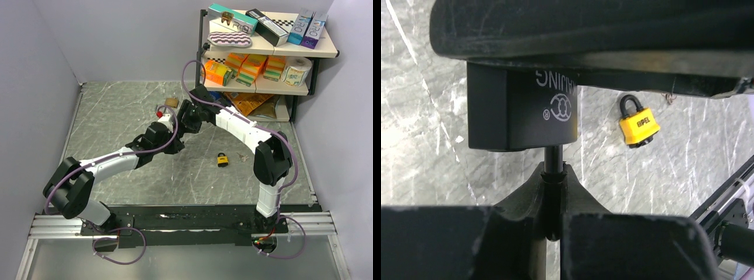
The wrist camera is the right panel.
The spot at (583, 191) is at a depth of 97 millimetres.
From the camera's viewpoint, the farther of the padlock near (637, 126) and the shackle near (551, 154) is the padlock.
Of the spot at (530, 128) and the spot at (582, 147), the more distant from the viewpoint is the spot at (582, 147).
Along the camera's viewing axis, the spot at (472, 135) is 79 millimetres out.
